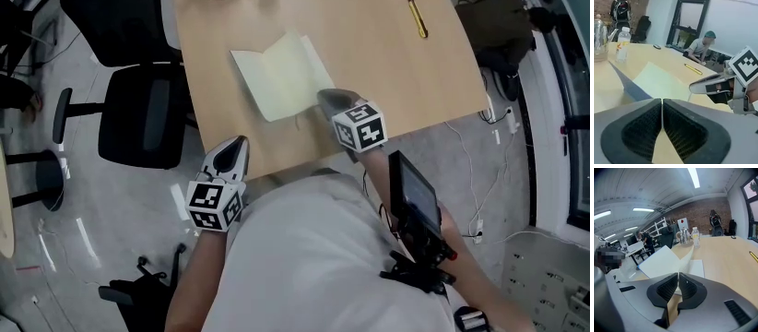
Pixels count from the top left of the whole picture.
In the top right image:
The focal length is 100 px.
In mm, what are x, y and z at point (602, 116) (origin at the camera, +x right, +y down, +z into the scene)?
(-55, 30, 73)

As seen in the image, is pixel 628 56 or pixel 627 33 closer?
pixel 627 33

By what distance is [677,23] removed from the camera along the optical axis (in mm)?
2812

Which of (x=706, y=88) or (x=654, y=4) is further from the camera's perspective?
(x=654, y=4)

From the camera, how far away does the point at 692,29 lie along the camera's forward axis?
2585 millimetres

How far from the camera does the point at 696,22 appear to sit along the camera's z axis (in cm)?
249.7

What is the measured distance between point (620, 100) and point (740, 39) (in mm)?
2501

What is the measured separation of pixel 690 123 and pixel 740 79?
0.634ft

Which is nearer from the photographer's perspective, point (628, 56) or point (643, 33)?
point (628, 56)

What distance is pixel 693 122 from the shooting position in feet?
0.262

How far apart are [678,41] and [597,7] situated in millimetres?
2604

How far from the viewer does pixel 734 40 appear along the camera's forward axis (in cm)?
210.4

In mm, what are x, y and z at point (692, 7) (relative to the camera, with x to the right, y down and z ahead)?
(513, -1979, 2420)

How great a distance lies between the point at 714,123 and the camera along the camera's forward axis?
0.076 m

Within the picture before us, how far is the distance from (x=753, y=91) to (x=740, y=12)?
247.0 centimetres

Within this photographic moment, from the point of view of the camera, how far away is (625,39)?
18.19 inches

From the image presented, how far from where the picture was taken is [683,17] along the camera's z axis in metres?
2.648
